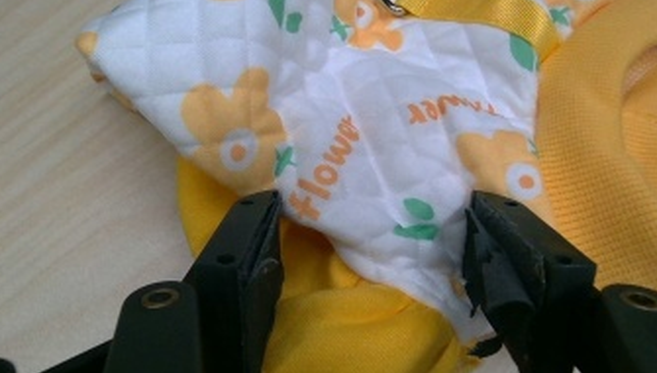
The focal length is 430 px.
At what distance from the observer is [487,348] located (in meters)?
0.092

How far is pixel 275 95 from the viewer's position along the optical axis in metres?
0.102

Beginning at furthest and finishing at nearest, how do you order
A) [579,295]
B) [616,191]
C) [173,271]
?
1. [173,271]
2. [616,191]
3. [579,295]

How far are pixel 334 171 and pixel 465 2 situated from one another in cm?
6.5

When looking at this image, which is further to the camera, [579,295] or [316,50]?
[316,50]

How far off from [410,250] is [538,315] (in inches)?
1.17

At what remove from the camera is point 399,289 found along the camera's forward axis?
90mm

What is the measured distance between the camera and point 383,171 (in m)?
0.096

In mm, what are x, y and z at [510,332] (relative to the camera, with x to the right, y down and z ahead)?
(32, 26, 73)

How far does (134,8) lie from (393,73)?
6.3cm

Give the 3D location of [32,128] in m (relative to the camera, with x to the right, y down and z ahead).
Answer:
(-0.089, -0.017, 0.130)

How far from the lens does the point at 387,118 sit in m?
0.100

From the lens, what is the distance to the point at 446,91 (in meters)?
0.103

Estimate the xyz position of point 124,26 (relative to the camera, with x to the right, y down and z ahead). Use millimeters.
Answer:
(-46, -36, 97)

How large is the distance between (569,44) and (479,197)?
2.36 inches

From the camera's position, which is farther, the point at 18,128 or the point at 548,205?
the point at 18,128

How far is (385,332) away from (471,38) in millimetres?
79

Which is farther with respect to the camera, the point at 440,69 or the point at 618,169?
the point at 440,69

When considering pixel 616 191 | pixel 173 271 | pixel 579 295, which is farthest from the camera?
pixel 173 271

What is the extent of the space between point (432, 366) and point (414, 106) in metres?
0.058

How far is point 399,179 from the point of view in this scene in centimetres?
9.5

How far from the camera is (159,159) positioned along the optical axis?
5.05 inches

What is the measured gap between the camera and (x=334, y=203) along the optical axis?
0.307 feet
